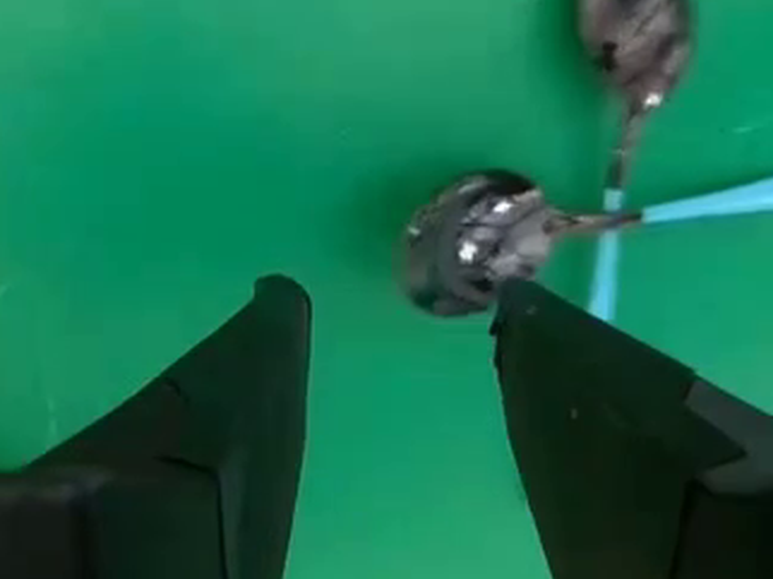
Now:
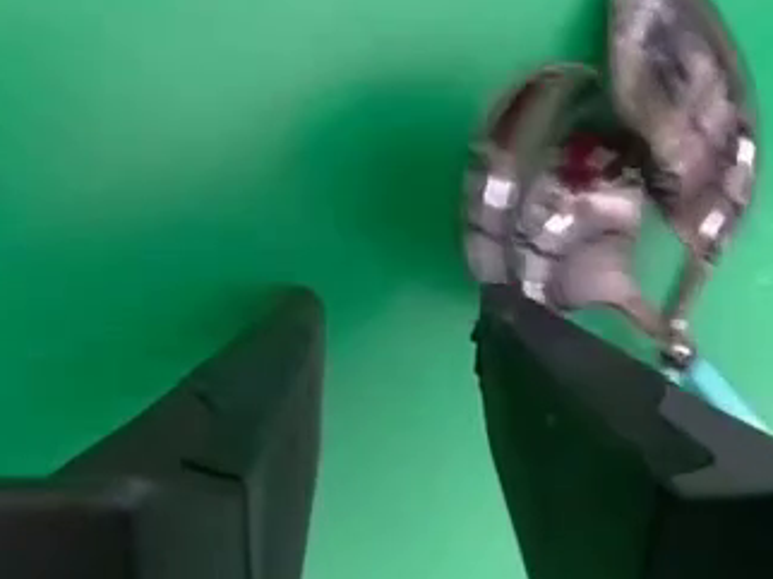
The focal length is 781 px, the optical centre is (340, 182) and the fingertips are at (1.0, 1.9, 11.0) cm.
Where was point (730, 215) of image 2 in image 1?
[666, 85]
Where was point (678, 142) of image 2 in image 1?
[628, 40]
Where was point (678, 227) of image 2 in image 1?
[625, 97]
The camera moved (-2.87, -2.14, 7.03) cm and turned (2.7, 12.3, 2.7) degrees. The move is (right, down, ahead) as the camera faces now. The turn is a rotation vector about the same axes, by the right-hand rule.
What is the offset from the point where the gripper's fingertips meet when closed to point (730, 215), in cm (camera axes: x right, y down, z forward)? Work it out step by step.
Same point in image 1: (666, 85)
Lens distortion: small
Corrected for the turn = (666, 85) rotated by (-2.7, -12.3, -2.7) degrees = (478, 117)
Disparity in x = 478 - 730 = -252 px
Pixels from centre = 478 - 340 = 138 px
Depth = (focal length * move right - pixels from centre * move ahead) / disparity = (781 * (-2.87) - 138 * 7.03) / (-252) = (-2241.47 - 970.14) / (-252) = -3211.61 / (-252) = 12.7 cm
Right of the camera = (x - centre x) * depth / focal length = (730 - 340) * 12.7 / 781 = 6.3 cm
Down from the camera = (y - centre y) * depth / focal length = (215 - 182) * 12.7 / 781 = 0.5 cm
Offset = (right, down, depth) - fingertips = (6.3, 0.5, 12.7) - (1.0, 1.9, 11.0) = (5.3, -1.4, 1.7) cm
Between the fingers? no
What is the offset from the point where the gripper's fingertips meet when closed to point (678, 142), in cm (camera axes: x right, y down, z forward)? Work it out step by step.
Same point in image 1: (628, 40)
Lens distortion: small
Corrected for the turn = (628, 40) rotated by (-2.7, -12.3, -2.7) degrees = (442, 75)
Disparity in x = 442 - 678 = -236 px
Pixels from centre = 442 - 340 = 102 px
Depth = (focal length * move right - pixels from centre * move ahead) / disparity = (781 * (-2.87) - 102 * 7.03) / (-236) = (-2241.47 - 717.06) / (-236) = -2958.53 / (-236) = 12.5 cm
Right of the camera = (x - centre x) * depth / focal length = (678 - 340) * 12.5 / 781 = 5.4 cm
Down from the camera = (y - centre y) * depth / focal length = (142 - 182) * 12.5 / 781 = -0.6 cm
Offset = (right, down, depth) - fingertips = (5.4, -0.6, 12.5) - (1.0, 1.9, 11.0) = (4.4, -2.5, 1.5) cm
Between the fingers? no
